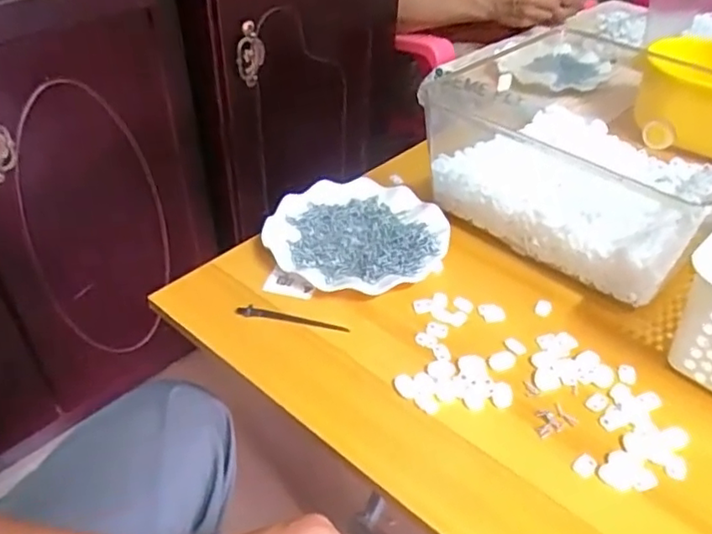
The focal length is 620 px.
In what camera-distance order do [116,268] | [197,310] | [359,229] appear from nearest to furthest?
[197,310], [359,229], [116,268]

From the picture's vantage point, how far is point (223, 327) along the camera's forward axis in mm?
565

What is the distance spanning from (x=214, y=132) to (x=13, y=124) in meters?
0.290

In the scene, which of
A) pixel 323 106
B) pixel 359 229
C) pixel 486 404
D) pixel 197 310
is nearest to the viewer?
pixel 486 404

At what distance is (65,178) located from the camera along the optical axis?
82.3 cm

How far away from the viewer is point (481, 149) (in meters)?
0.719

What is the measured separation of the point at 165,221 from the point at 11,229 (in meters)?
0.217

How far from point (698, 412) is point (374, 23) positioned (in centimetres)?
85.2

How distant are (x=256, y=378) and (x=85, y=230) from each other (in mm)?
479

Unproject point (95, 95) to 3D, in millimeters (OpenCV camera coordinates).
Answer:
(-332, -219, 793)

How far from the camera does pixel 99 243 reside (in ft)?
2.948

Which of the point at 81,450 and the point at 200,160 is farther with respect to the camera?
the point at 200,160

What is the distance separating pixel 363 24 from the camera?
1084 mm

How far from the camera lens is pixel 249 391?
3.312ft

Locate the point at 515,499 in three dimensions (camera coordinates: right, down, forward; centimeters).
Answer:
(11.7, 17.0, 44.7)

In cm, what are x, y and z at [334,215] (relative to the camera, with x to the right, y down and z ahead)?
(-2.3, -5.6, 67.7)

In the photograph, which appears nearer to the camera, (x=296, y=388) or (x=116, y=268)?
(x=296, y=388)

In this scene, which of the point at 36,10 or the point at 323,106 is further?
the point at 323,106

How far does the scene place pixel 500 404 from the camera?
0.500m

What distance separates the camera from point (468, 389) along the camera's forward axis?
509mm

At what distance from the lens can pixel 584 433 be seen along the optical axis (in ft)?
1.574

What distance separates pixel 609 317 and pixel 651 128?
383 mm

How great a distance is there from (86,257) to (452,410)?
24.59 inches
